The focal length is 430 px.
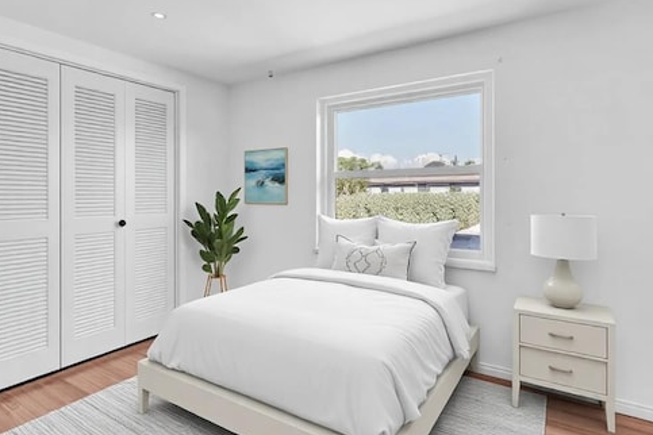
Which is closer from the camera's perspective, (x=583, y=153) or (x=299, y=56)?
(x=583, y=153)

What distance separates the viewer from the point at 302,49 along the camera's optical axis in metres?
3.38

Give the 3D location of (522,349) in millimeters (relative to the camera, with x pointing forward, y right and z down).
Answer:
(2626, 1137, 768)

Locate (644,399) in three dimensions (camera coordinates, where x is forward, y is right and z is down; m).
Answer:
(2.62, 1.80, 1.04)

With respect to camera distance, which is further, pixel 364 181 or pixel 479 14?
pixel 364 181

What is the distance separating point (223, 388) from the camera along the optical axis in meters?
2.16

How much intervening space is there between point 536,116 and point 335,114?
1.62 metres

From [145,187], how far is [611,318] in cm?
339

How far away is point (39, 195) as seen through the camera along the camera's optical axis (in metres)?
2.86

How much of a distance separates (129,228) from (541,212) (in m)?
3.07

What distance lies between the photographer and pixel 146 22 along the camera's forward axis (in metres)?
2.78

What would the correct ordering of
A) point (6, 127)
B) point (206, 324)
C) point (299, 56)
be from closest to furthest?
1. point (206, 324)
2. point (6, 127)
3. point (299, 56)

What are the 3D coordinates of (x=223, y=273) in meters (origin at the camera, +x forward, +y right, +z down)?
(4.18, -1.02, 0.55)

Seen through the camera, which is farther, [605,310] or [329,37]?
[329,37]

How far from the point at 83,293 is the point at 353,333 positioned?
2.28m

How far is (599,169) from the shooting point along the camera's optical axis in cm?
270

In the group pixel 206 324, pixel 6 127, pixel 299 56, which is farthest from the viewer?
pixel 299 56

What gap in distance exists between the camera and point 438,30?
119 inches

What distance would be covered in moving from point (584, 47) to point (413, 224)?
1.53 m

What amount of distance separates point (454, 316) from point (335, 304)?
2.47 feet

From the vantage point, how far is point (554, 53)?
9.22 feet

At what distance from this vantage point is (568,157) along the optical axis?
2794 mm

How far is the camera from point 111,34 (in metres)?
2.95
